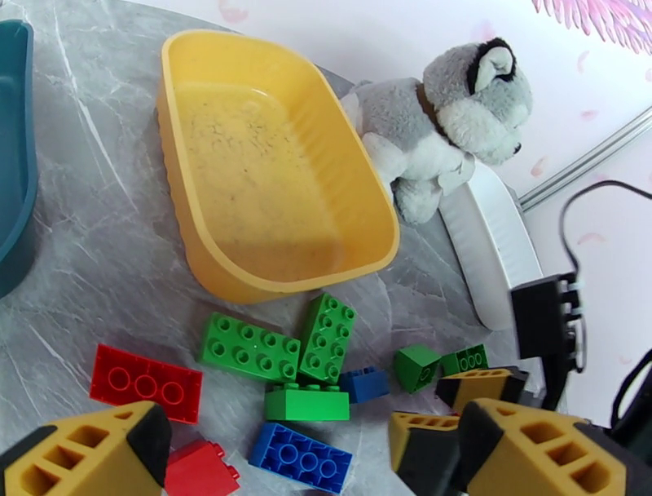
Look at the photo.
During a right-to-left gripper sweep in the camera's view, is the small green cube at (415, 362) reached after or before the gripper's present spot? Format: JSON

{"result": "before"}

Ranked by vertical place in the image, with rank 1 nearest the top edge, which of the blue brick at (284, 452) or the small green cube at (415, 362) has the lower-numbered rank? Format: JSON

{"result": "the small green cube"}

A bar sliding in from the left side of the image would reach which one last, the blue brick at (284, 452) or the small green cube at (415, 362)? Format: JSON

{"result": "the small green cube"}

